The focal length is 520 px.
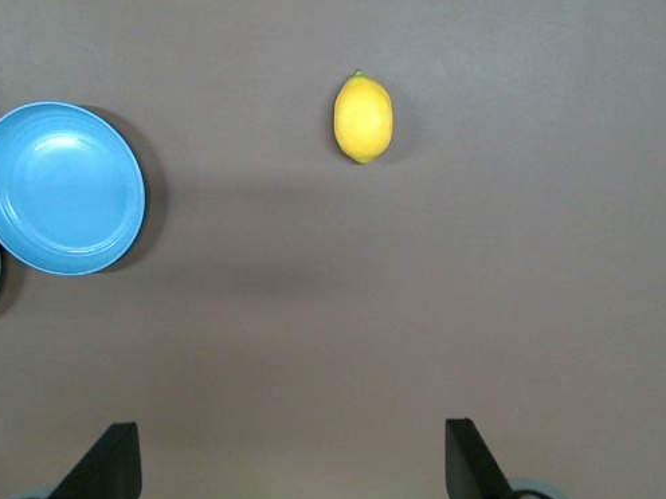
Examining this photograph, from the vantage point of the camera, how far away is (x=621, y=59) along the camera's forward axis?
0.54 metres

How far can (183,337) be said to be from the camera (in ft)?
2.12

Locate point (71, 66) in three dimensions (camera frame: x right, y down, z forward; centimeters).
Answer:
(-29.1, -20.4, 56.8)

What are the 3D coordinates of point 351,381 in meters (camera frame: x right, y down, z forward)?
(0.022, 0.164, 0.648)

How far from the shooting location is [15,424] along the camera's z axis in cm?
69.2

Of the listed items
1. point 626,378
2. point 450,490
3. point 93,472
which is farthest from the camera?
point 626,378

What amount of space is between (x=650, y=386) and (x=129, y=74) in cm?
70.9

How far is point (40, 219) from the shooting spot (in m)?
0.60

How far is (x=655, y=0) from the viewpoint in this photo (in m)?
0.52

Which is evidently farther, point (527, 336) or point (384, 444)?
point (384, 444)

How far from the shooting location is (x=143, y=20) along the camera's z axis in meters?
0.55

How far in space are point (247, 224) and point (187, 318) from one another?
143 millimetres

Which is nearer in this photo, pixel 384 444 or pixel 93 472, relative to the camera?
pixel 93 472

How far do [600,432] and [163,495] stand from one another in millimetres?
577

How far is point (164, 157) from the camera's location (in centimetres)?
58.9

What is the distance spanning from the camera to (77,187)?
1.948 feet

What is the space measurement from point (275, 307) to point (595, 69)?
44.0 centimetres

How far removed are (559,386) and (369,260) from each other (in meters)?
0.28

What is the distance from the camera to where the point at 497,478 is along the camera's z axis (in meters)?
0.12

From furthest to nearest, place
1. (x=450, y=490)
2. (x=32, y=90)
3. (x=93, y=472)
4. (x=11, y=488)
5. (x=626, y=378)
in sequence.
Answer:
1. (x=11, y=488)
2. (x=626, y=378)
3. (x=32, y=90)
4. (x=450, y=490)
5. (x=93, y=472)

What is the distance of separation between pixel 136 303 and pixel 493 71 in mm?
493

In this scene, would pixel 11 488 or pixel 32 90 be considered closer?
pixel 32 90

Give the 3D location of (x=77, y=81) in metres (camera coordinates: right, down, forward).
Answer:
(-0.287, -0.189, 0.572)
